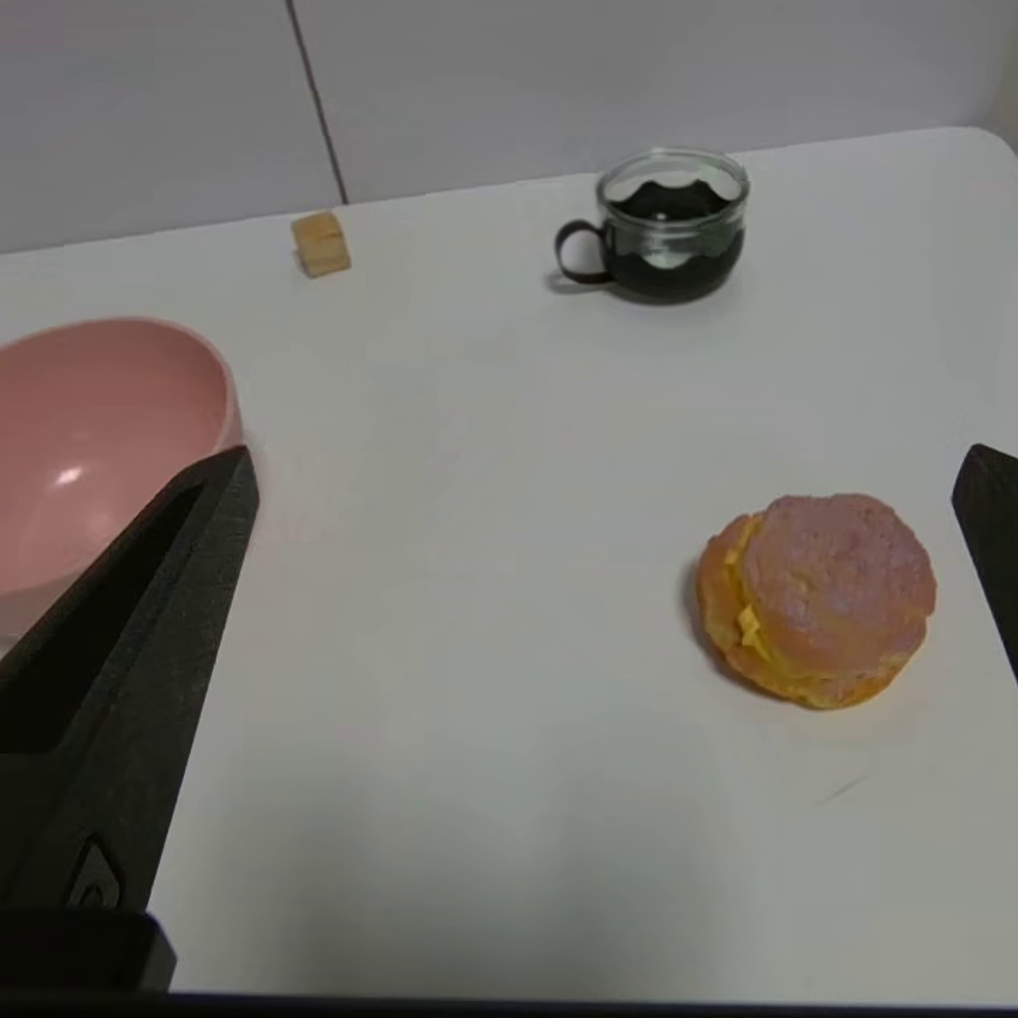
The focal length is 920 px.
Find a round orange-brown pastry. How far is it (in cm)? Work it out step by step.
Pixel: (817, 597)
Endpoints: (697, 608), (934, 596)
Apparent size = sqrt((934 - 697)^2 + (608 - 596)^2) = 237 px
Physical size ≈ 7.8 cm
Distance from the camera = focal length * physical size / apparent size = 920 * 7.8 / 237 = 30.3 cm
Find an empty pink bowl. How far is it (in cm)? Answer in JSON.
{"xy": [36, 458], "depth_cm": 41.5}
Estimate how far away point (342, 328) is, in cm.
50.1
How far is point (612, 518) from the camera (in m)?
0.389
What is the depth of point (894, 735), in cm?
31.2
